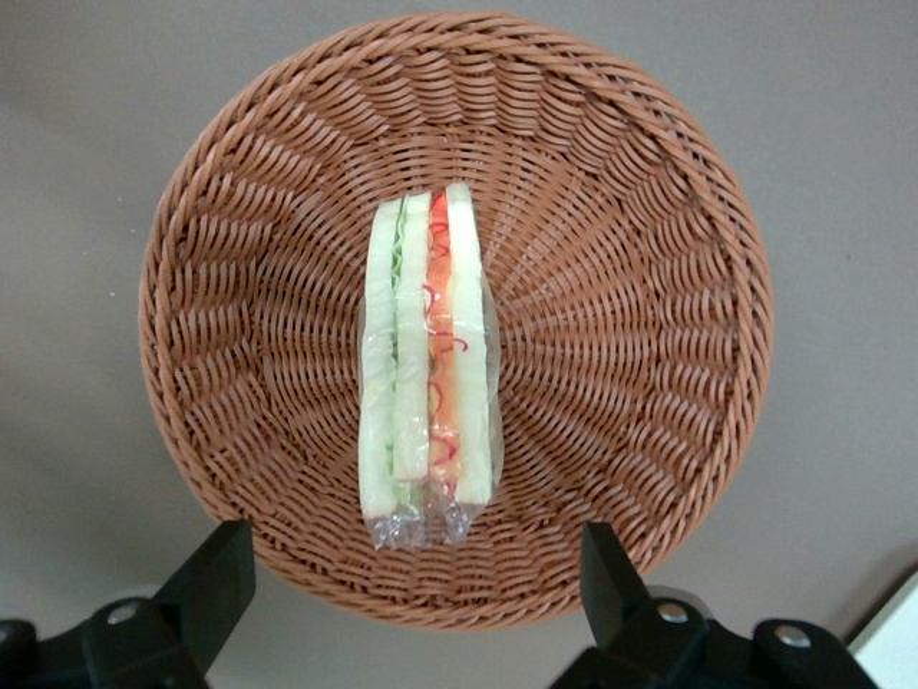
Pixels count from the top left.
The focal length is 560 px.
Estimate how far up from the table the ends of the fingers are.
I'd estimate 15.7 cm.

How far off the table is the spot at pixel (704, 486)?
It's 6.1 cm up.

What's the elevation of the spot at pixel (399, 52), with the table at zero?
It's 5.4 cm up.

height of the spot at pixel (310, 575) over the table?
Its height is 5.5 cm.

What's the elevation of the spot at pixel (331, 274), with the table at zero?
Its height is 1.6 cm.

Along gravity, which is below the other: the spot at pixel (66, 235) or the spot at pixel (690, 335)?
It's the spot at pixel (66, 235).

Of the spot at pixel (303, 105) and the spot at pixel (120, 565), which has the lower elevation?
The spot at pixel (120, 565) is lower.

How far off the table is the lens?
The camera is at 30.3 cm.

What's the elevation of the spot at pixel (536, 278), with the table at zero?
Its height is 1.8 cm.

